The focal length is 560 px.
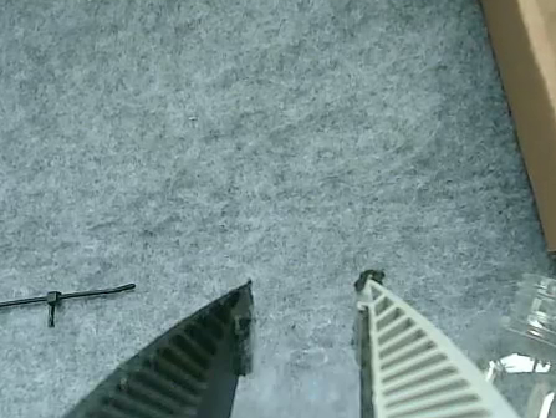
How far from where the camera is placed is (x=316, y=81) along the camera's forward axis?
21.9cm

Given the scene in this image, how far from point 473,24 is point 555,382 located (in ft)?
0.431

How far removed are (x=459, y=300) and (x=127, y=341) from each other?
12.7 cm

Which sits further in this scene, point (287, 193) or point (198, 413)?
point (287, 193)

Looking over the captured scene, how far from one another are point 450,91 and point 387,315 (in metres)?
0.119

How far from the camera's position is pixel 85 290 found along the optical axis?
22.5cm

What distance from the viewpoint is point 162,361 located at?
0.108 metres

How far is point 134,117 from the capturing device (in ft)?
0.753

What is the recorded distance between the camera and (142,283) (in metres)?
0.221

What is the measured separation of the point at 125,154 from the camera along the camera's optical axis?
0.229 meters

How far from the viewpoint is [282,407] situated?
0.678 feet

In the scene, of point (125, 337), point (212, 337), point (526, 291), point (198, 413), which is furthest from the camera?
point (125, 337)

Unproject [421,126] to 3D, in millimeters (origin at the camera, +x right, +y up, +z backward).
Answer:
(53, 31, -211)

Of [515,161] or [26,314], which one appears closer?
[515,161]

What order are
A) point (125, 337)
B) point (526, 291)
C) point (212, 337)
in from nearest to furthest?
point (212, 337)
point (526, 291)
point (125, 337)

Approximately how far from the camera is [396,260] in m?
0.207

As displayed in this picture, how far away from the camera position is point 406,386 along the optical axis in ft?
0.322

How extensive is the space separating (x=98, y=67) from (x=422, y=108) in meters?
0.133

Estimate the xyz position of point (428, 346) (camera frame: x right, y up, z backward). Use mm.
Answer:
(29, -26, -107)

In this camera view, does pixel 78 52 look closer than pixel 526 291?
No

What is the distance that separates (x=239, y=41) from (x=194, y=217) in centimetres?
7.2

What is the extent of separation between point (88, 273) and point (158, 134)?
2.46 inches

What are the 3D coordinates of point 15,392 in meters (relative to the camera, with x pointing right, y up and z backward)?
(-0.106, -0.074, -0.225)
